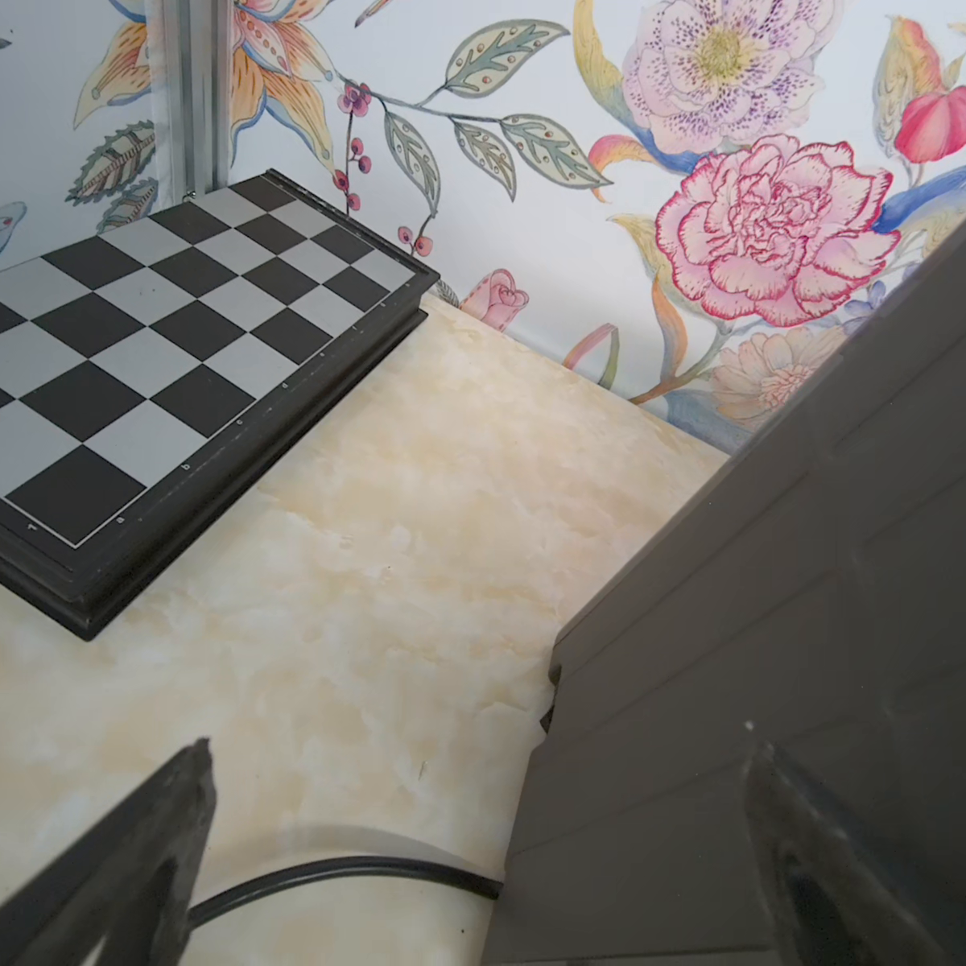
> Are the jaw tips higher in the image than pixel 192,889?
yes
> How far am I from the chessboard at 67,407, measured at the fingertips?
252 mm
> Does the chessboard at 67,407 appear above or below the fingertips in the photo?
above
